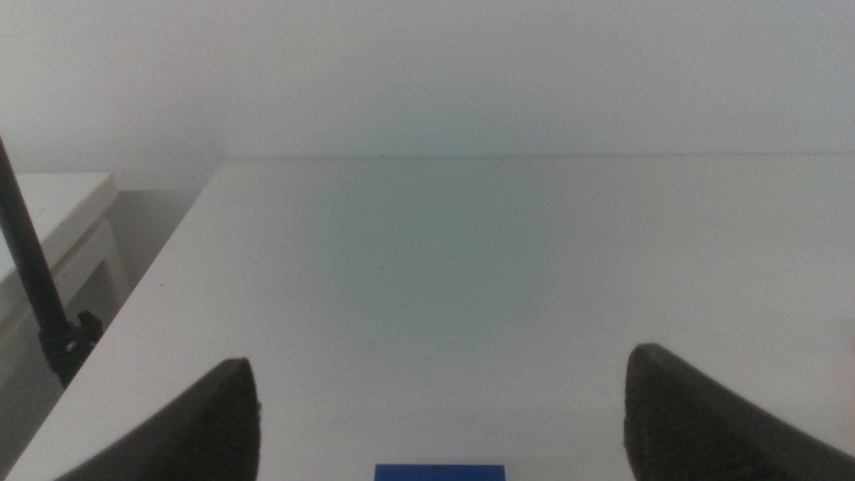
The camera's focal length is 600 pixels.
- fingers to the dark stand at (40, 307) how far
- Looks like 446 millimetres.
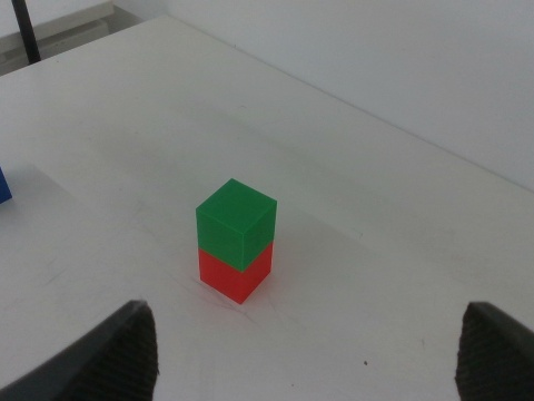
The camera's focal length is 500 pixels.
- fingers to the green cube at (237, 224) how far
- Looks like 300 millimetres.
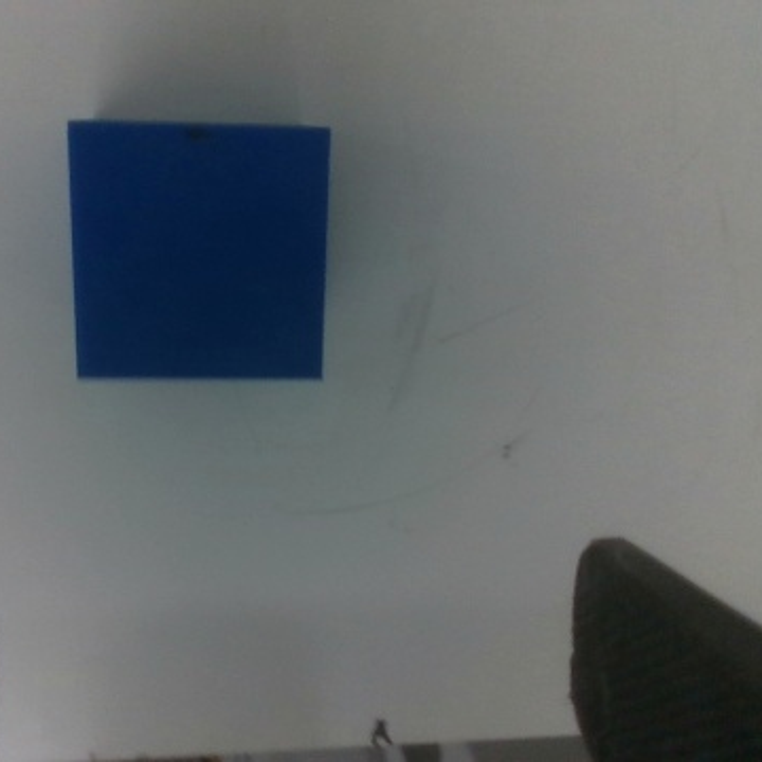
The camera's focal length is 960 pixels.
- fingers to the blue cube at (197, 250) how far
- Looks like 99 millimetres.
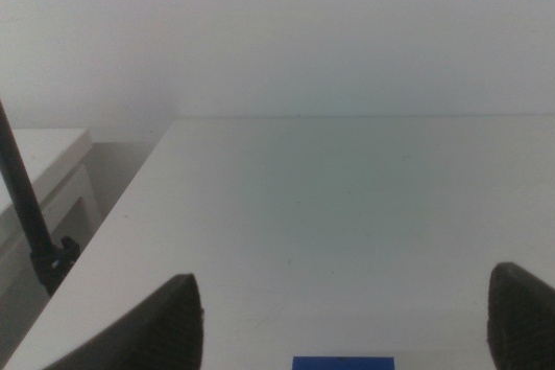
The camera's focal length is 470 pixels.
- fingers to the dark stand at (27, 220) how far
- Looks like 441 millimetres.
